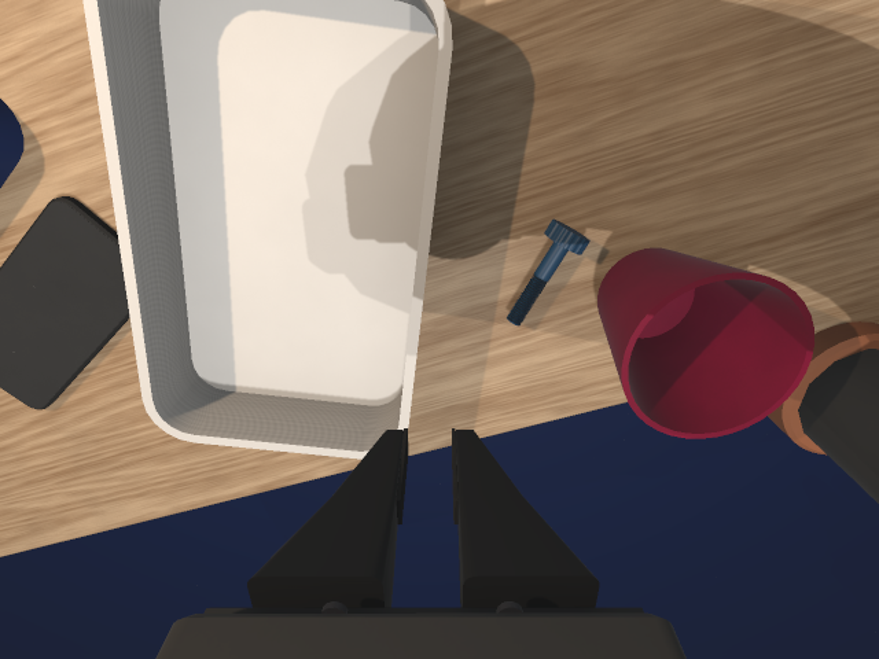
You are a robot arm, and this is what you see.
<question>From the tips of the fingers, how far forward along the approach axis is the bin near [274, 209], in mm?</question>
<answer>153 mm.</answer>
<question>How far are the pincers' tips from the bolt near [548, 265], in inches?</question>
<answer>6.0 in.</answer>
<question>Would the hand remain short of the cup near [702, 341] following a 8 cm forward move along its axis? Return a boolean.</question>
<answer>True</answer>
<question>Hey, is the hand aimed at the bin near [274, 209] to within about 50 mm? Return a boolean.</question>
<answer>False</answer>
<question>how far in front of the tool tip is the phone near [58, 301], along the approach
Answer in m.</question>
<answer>0.147 m.</answer>
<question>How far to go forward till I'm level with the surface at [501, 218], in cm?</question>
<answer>15.6 cm.</answer>
